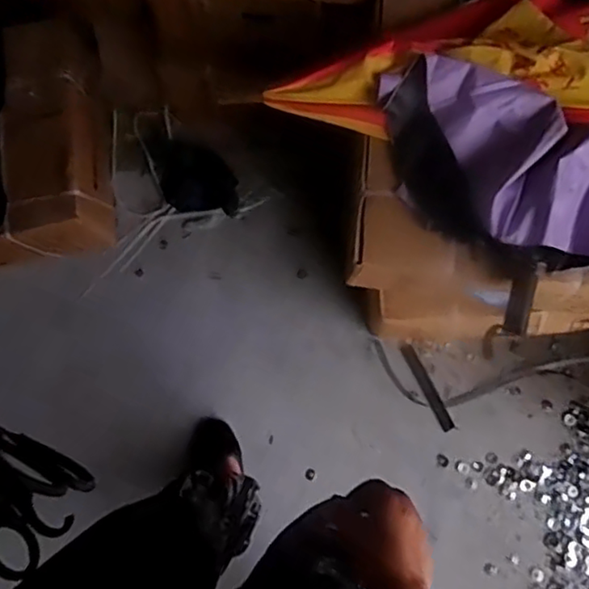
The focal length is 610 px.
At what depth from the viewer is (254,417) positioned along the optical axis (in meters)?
1.420

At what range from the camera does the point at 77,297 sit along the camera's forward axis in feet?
4.686

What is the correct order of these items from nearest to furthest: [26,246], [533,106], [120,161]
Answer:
1. [533,106]
2. [26,246]
3. [120,161]

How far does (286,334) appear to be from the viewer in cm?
145.4

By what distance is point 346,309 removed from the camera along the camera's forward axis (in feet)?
4.730

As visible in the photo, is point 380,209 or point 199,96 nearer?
point 380,209

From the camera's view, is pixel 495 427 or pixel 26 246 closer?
pixel 26 246

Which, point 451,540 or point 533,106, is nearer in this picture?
point 533,106

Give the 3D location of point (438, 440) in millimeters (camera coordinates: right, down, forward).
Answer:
(308, 308, 1394)

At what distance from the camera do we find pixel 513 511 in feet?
4.521

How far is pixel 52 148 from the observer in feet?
4.034

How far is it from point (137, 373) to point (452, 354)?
2.374 ft

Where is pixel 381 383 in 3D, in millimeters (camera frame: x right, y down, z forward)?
(192, 191, 1414)

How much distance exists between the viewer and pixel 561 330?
1.268m

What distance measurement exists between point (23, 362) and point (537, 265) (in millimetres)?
1107

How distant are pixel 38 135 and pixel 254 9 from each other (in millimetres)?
521

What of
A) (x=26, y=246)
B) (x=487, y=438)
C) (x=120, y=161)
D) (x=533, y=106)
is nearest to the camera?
(x=533, y=106)

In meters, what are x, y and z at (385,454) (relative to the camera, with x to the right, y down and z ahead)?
(0.193, 0.336, 1.384)

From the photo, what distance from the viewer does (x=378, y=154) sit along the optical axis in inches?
37.66

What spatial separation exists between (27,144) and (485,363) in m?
1.108

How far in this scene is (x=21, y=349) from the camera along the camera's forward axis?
1.410 meters

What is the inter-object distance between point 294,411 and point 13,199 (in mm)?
756

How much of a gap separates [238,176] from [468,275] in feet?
2.292
